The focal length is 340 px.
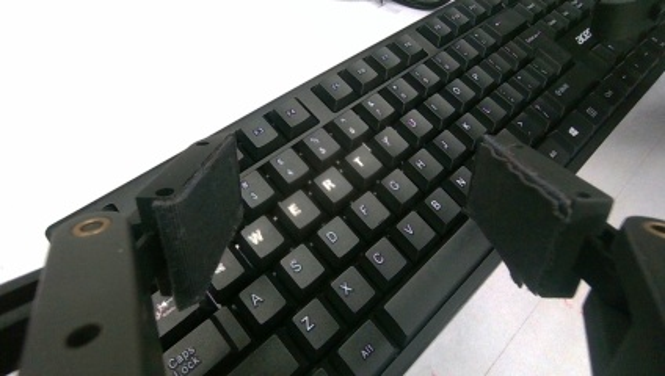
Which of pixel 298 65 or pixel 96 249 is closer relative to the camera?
pixel 96 249

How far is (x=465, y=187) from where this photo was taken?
15.9cm

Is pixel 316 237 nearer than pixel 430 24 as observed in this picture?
Yes

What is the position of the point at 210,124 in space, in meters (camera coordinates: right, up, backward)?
(-0.064, 0.033, -0.177)

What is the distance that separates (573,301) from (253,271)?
15.1cm

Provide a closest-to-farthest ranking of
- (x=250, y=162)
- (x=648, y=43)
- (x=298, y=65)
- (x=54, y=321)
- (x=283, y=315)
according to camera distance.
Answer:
(x=54, y=321)
(x=283, y=315)
(x=250, y=162)
(x=298, y=65)
(x=648, y=43)

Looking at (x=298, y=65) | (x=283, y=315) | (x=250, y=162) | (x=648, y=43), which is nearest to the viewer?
(x=283, y=315)

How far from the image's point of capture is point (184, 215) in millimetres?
74

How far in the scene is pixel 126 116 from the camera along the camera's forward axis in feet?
0.565

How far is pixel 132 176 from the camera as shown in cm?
15.8

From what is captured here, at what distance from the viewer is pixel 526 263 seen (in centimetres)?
8.1

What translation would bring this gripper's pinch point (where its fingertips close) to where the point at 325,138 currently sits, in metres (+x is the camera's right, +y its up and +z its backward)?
(-0.008, 0.018, -0.051)

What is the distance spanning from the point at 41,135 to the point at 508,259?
20.3 centimetres

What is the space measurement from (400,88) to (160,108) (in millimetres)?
126

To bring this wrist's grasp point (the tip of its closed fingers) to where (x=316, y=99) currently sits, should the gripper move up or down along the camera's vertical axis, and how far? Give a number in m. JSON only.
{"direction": "up", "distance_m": 0.040}

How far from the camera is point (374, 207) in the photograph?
0.481 ft

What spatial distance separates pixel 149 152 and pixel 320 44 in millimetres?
122

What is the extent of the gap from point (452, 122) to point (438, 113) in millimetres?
12

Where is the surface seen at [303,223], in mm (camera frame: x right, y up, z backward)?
(-12, -14, -138)

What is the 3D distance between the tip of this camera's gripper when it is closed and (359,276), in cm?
4.7

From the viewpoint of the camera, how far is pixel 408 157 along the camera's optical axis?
167 millimetres

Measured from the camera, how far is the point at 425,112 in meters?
0.177

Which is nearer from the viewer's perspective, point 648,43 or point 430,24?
point 430,24

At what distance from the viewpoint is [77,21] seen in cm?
19.7

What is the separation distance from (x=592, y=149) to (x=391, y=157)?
0.400 feet

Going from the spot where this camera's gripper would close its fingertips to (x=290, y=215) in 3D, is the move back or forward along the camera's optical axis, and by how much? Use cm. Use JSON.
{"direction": "forward", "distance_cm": 3.2}

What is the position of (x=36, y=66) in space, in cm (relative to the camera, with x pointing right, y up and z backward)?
(-15.6, 6.4, -17.8)
